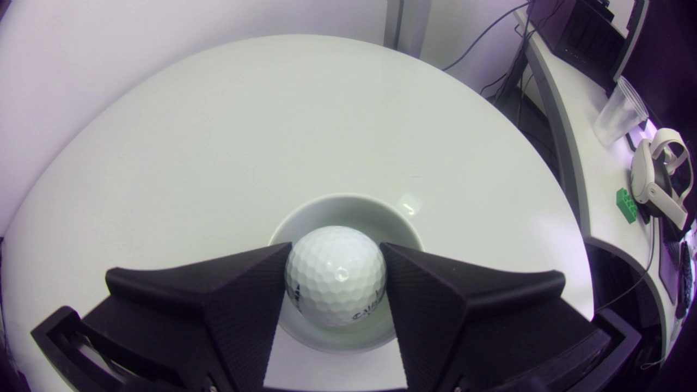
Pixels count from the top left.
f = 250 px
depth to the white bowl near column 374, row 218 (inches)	5.3
